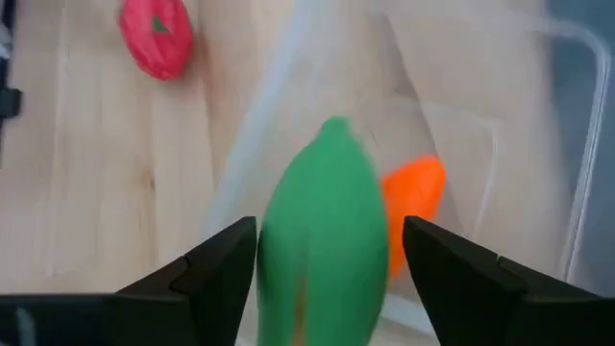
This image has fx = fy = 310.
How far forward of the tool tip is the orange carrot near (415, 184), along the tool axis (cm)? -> 3.9
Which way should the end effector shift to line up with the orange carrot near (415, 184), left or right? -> right
